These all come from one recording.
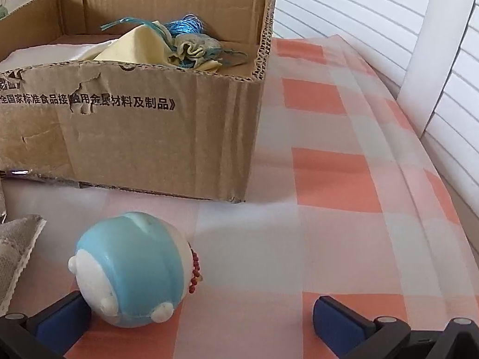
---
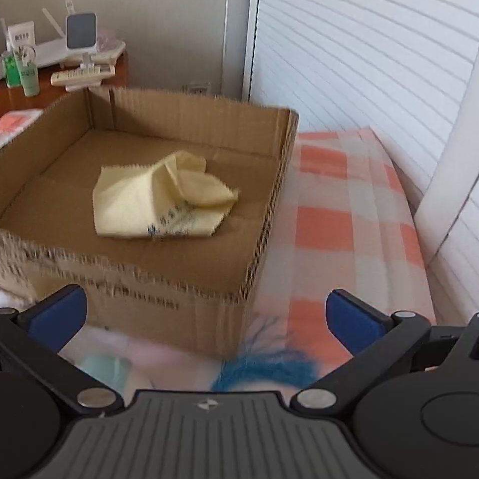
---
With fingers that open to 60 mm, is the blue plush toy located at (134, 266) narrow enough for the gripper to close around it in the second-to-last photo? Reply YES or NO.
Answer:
YES
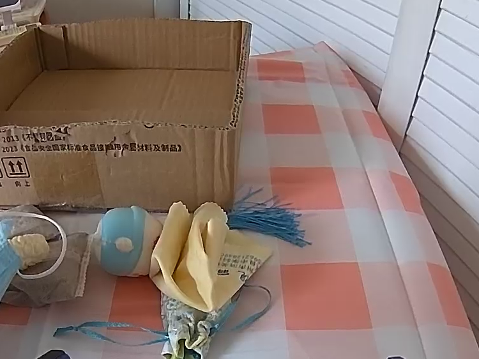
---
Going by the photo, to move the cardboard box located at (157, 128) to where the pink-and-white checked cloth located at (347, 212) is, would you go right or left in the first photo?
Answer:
right
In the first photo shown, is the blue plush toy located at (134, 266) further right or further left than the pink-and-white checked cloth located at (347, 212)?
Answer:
left
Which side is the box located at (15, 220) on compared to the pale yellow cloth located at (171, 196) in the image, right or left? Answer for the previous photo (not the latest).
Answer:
left
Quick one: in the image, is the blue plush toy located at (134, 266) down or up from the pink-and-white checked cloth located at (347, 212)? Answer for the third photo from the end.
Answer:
down
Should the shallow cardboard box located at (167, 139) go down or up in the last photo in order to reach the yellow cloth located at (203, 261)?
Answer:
down
